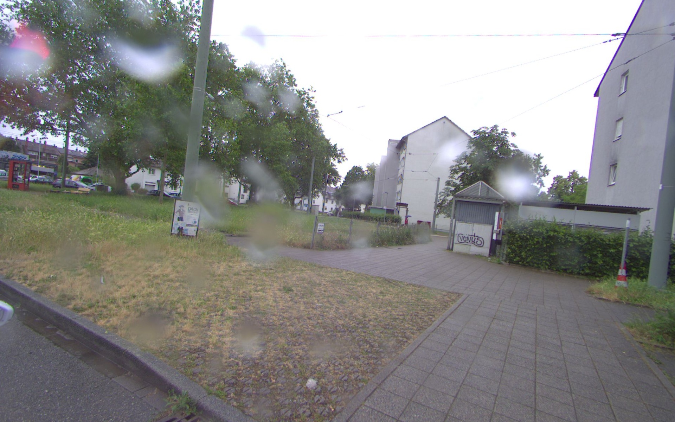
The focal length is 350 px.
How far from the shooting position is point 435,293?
22.7 feet

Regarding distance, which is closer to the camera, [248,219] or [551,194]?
[248,219]

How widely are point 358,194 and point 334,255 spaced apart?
6534 cm

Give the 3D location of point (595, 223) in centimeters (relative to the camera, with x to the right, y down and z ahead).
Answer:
(902, 12, 1220)

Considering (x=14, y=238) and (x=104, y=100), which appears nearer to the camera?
(x=14, y=238)

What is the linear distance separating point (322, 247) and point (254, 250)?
2976 mm

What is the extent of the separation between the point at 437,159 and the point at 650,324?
2011 inches

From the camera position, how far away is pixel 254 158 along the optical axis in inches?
1703

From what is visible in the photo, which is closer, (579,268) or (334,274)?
(334,274)

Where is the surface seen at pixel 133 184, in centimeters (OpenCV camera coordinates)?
(-4276, -717, 7218)

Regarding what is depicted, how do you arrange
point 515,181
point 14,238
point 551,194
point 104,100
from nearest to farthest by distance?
point 14,238
point 104,100
point 515,181
point 551,194

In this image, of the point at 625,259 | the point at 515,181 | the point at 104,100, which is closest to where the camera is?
the point at 625,259

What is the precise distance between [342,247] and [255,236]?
345 cm

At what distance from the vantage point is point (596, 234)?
446 inches

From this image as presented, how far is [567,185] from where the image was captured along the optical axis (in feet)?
232

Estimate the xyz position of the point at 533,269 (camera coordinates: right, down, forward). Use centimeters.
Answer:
(670, 165, 1198)

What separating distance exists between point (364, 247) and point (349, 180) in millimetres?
65799

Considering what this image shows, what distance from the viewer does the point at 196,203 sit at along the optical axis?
9.19 m

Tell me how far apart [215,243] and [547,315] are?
7724mm

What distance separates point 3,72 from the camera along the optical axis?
23161 millimetres

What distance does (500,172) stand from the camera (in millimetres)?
37205

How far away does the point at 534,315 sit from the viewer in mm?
5994

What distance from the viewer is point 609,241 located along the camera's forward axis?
11.1 meters
